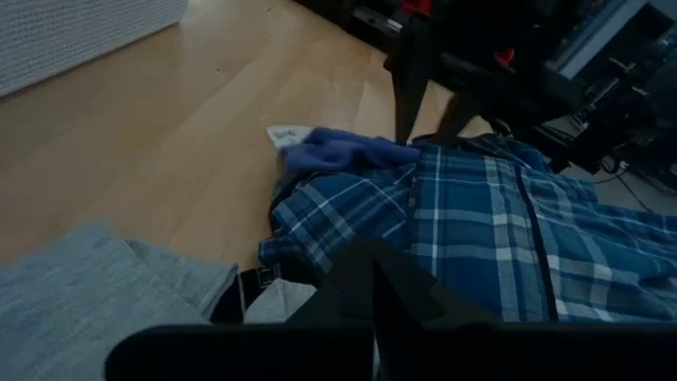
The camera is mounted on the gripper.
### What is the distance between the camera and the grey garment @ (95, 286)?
Approx. 14.0cm

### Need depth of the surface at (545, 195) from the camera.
Approx. 17.2cm

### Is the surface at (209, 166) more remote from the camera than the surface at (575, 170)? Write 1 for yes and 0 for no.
0

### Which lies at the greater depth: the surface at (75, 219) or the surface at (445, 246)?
The surface at (75, 219)

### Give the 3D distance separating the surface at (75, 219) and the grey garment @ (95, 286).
Approx. 5.0cm

